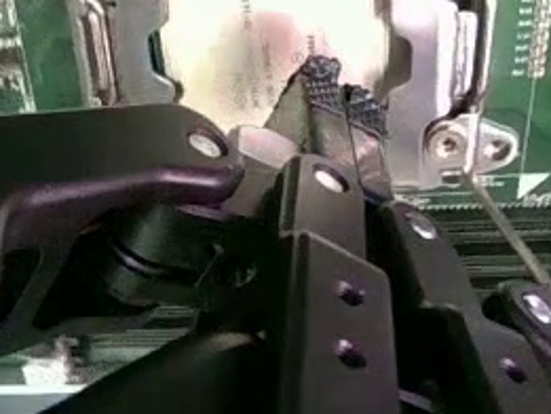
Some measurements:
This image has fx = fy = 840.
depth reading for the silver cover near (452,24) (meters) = 0.154
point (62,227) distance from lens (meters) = 0.095
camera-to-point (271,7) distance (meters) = 0.158
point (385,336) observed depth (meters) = 0.088
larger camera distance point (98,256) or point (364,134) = point (364,134)
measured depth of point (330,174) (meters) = 0.125
